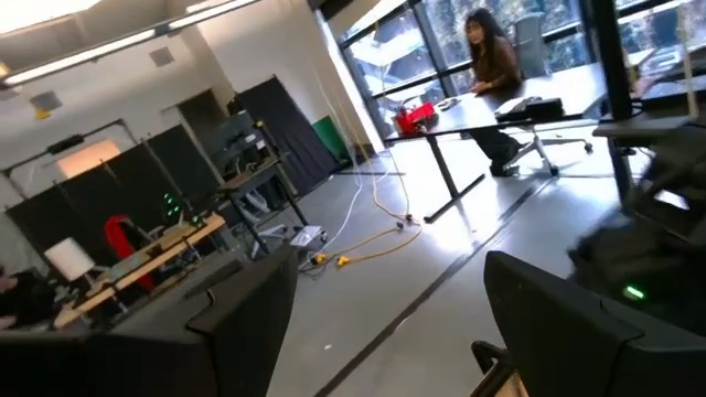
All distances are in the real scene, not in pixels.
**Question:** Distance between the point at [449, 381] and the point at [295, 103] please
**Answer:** 430.7 cm

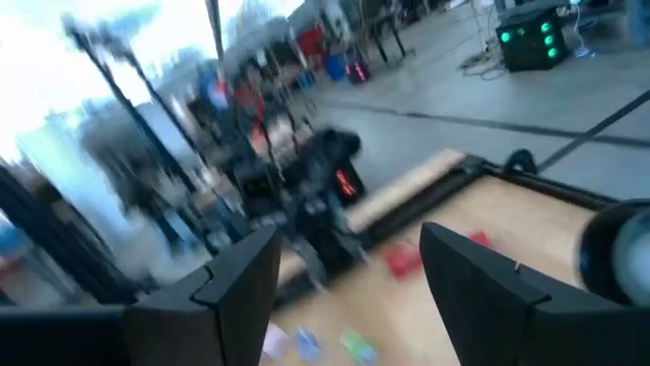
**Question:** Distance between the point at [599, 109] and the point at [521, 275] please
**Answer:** 275.8 cm

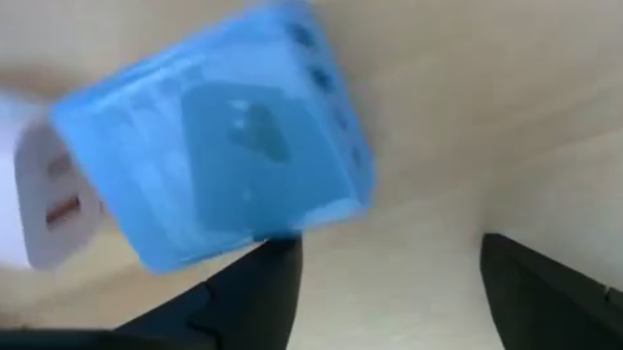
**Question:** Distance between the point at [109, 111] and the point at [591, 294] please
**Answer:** 9.7 cm

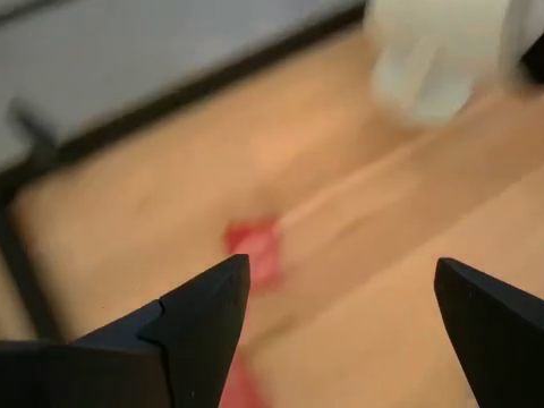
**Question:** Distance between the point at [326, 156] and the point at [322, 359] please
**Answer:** 19.0 cm

